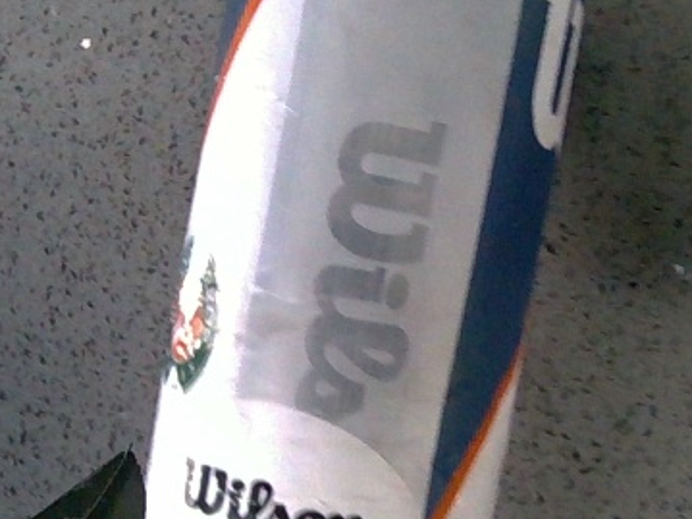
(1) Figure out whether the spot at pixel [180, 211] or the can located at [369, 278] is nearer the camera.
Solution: The can located at [369, 278].
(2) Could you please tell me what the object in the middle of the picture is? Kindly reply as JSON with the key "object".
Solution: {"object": "white and blue Wilson container"}
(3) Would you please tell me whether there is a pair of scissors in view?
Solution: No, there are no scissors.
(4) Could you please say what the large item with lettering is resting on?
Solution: On a grey speckled surface.
